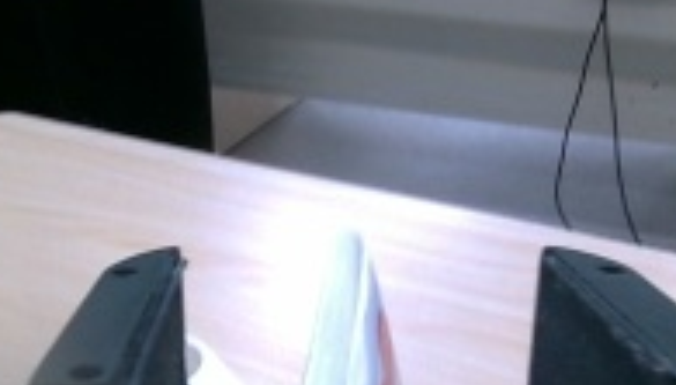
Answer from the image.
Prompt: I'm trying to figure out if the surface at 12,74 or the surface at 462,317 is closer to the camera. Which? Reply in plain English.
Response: It looks like the surface at 462,317 is nearer.

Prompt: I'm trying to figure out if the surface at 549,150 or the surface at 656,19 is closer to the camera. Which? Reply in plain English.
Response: It looks like the surface at 656,19 is nearer.

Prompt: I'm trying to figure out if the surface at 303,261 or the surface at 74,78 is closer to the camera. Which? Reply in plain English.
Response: It looks like the surface at 303,261 is nearer.

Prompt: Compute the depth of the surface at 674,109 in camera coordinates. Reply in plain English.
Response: Looks like 4.6 ft.

